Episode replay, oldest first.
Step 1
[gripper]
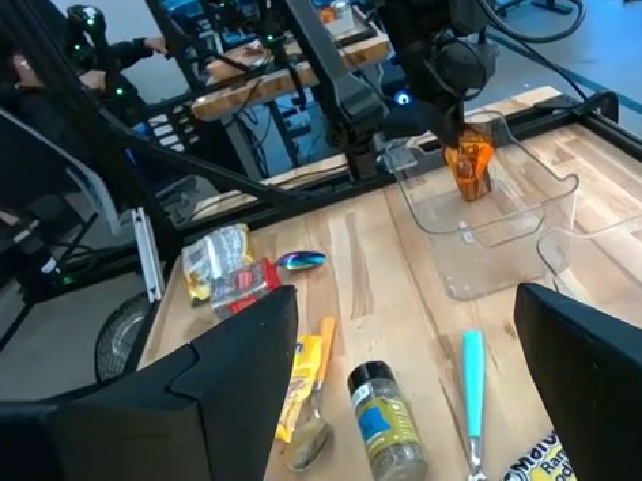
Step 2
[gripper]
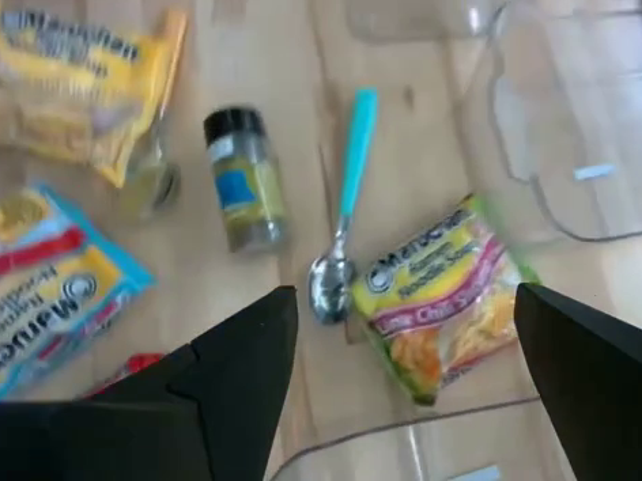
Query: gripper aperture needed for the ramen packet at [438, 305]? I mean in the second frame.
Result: Around 0.120 metres.
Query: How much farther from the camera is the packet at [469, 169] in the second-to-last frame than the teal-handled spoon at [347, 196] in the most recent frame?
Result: 0.276 metres.
